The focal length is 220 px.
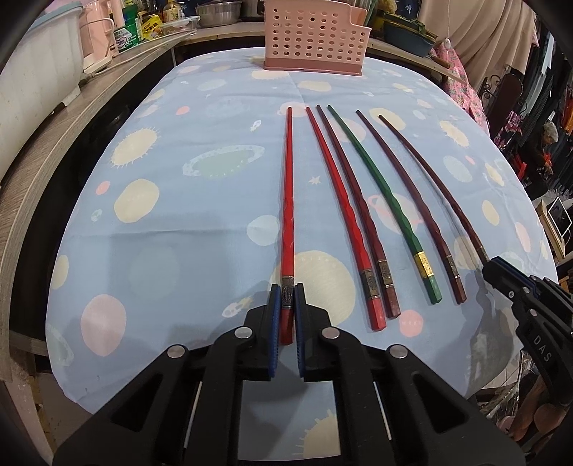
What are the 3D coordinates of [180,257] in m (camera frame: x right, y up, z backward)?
(-0.072, -0.017, -0.136)

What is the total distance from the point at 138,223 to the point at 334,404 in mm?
186

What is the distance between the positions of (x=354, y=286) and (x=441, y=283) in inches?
2.91

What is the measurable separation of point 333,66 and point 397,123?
7.08 inches

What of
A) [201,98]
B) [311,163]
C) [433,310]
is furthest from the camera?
[201,98]

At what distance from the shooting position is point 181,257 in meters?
0.136

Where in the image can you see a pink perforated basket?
[315, 39]

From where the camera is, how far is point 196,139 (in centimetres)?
19.6

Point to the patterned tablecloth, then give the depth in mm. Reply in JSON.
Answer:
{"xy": [161, 215], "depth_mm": 151}

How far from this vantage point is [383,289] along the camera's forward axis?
0.131 metres

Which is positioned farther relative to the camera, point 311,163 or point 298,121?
point 298,121

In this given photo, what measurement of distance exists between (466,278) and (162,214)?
0.252 m

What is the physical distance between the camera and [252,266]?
136mm

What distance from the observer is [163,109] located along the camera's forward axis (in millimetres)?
233

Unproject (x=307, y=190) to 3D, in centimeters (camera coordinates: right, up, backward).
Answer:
(1.6, 3.2, -16.8)

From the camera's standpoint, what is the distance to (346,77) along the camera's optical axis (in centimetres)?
30.7

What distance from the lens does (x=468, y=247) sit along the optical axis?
15.1 cm

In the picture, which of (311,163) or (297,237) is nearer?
(297,237)

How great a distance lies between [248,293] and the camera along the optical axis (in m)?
0.128
